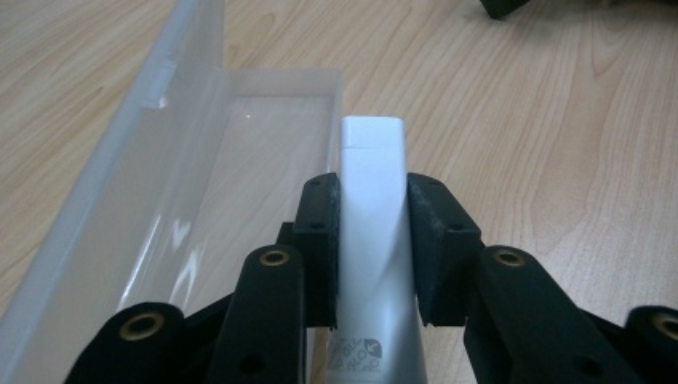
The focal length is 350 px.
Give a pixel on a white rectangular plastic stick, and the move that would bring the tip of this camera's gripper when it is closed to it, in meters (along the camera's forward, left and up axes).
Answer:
(371,184), offset (-0.013, 0.000, 0.010)

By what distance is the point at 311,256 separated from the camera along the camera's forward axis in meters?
0.078

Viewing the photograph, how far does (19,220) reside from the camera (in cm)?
18.7

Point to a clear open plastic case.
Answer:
(183,160)

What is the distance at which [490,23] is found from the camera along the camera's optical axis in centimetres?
23.7

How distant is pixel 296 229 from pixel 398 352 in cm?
3.9

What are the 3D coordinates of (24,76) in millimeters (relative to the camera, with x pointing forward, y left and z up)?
(252, 230, 85)

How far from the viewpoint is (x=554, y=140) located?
18.4cm

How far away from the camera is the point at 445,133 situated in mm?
192

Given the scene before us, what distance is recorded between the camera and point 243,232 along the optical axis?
0.171 meters

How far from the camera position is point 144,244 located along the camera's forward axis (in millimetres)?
170

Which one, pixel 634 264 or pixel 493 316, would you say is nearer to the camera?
pixel 493 316

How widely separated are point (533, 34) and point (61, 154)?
1.012 ft

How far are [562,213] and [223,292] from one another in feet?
0.530

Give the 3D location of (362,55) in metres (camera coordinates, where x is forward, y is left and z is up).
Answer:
(0.231, -0.015, 0.091)

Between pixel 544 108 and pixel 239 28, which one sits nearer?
pixel 544 108

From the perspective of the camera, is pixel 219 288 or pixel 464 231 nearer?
pixel 464 231

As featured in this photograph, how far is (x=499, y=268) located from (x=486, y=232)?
0.100 meters

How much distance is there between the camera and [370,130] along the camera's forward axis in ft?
0.367
